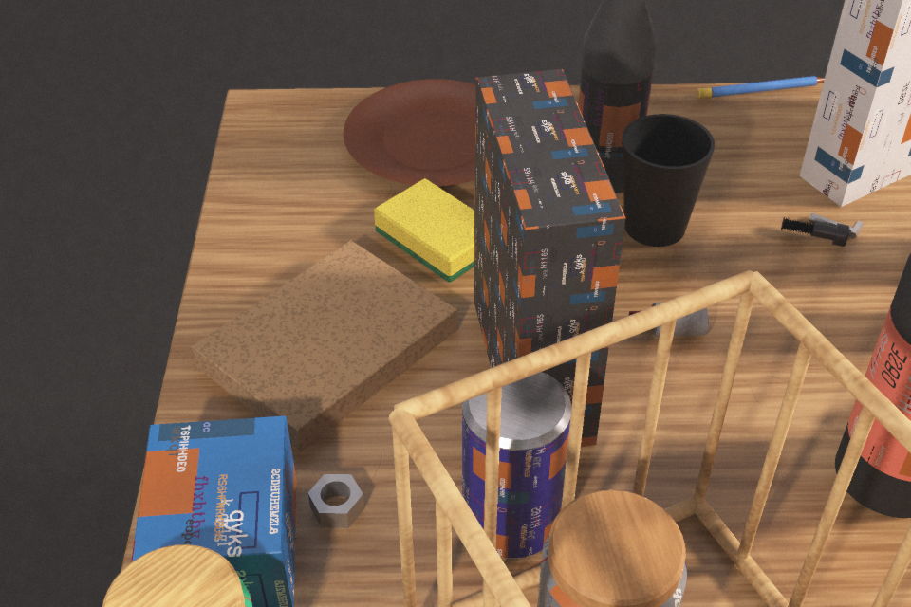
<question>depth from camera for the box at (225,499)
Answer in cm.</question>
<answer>70.4cm</answer>
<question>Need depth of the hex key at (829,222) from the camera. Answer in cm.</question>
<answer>98.4cm</answer>
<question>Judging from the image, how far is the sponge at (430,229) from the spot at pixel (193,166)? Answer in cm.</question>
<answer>169.6cm</answer>
